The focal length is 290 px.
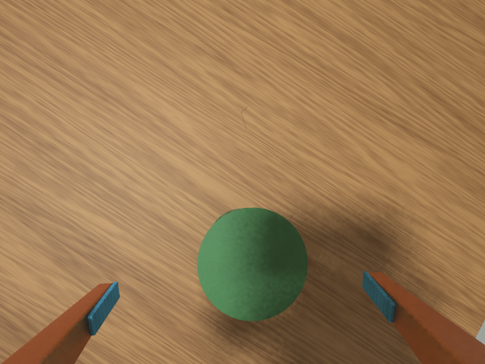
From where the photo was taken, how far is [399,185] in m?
0.19

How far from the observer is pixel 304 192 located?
0.594ft

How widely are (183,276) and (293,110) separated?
0.403 feet

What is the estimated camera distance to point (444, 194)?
0.19m

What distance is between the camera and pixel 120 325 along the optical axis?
6.56 inches

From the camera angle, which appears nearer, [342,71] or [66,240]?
[66,240]

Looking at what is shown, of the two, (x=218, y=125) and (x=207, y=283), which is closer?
(x=207, y=283)

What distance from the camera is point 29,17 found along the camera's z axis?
0.18m

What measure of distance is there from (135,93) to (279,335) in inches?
6.74

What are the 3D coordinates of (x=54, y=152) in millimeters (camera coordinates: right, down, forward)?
(-113, -18, 174)

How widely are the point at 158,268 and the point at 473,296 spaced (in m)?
0.20

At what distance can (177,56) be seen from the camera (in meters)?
0.18

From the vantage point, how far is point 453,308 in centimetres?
18.0

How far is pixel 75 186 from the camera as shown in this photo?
172mm

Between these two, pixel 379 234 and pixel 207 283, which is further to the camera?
pixel 379 234

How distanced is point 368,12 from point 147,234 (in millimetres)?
205

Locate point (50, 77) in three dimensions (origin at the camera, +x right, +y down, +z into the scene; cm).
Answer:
(-11.8, -6.4, 17.8)
